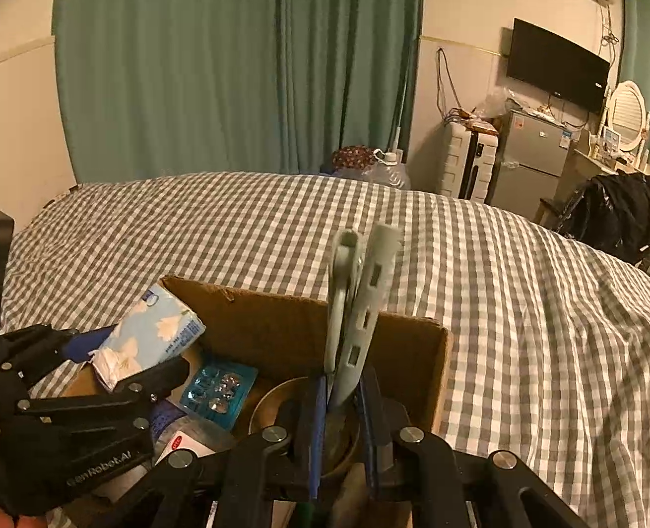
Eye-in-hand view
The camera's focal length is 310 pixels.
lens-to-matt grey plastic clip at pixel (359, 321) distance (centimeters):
10
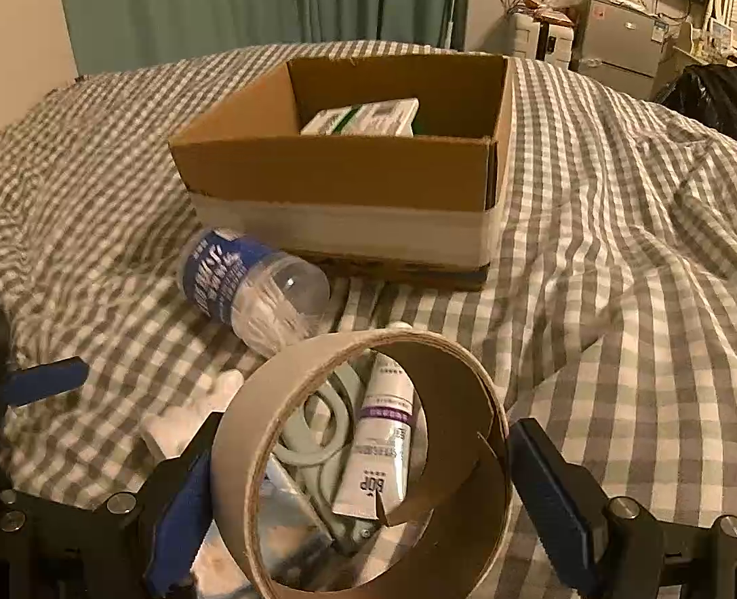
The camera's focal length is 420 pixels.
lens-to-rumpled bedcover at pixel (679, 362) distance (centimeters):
15
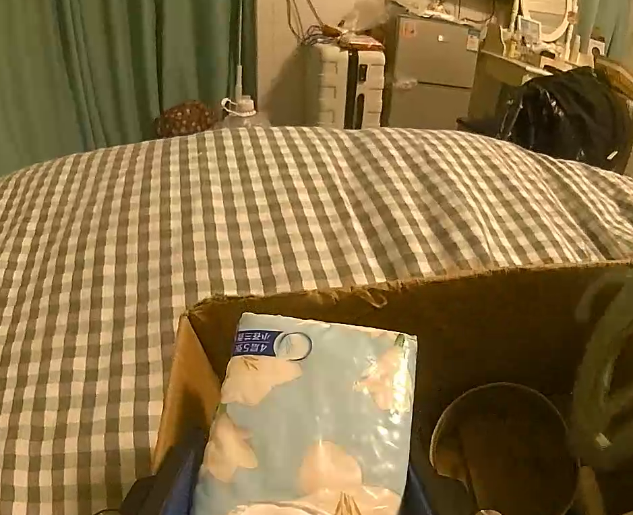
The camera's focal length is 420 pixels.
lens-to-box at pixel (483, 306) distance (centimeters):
16
